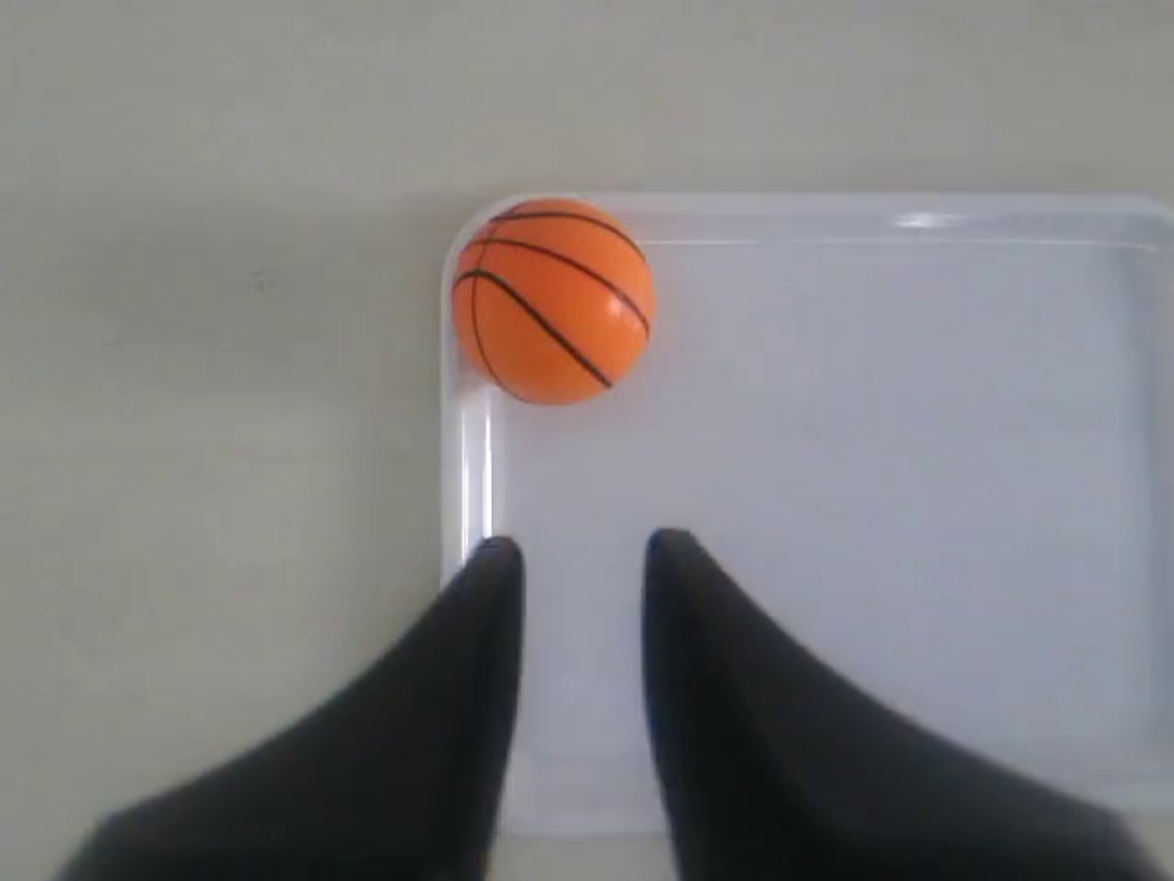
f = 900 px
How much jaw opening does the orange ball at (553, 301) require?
In reality, the orange ball at (553, 301) is 58 millimetres wide.
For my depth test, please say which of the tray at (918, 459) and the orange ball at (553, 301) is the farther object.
Between the tray at (918, 459) and the orange ball at (553, 301), the greater distance from the camera belongs to the tray.
